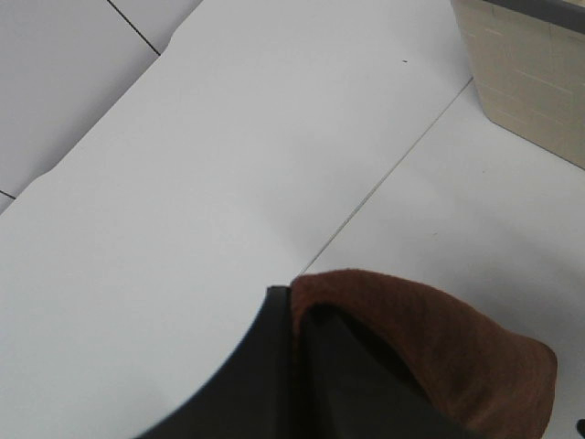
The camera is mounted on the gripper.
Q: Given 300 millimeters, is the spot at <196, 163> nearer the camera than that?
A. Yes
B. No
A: B. No
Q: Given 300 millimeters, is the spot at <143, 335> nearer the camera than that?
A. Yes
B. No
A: B. No
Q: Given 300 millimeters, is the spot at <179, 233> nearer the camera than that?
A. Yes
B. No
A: B. No
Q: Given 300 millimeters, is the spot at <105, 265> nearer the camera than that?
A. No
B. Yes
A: A. No
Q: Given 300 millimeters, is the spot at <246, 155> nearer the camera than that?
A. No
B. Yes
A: A. No
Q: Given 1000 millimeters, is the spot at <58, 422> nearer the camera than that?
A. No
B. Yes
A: B. Yes
